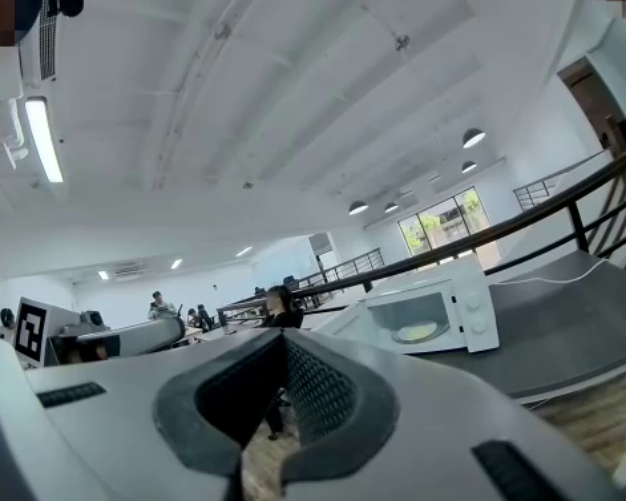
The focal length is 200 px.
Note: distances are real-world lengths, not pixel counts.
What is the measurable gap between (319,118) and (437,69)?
2801 mm

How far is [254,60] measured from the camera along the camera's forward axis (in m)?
1.941

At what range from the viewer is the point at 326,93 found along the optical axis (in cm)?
307.2

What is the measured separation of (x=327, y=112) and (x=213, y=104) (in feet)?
7.432

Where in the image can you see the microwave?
(431,316)

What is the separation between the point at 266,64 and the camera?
2076mm

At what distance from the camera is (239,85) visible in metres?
2.243

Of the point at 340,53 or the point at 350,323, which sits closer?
the point at 350,323

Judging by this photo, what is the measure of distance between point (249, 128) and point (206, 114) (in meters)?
0.822

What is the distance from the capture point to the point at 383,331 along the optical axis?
85.9 centimetres

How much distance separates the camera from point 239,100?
98.42 inches

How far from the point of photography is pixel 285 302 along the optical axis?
199.2 cm

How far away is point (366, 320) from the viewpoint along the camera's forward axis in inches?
31.82

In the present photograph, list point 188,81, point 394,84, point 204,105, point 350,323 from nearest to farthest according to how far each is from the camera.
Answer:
point 350,323 < point 188,81 < point 204,105 < point 394,84

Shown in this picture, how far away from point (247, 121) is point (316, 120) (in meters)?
1.482

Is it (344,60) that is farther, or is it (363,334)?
(344,60)

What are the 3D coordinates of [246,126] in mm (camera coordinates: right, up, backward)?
(-1163, 2242, -3107)

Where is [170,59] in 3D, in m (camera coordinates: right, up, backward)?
(-1.508, 2.111, -1.301)
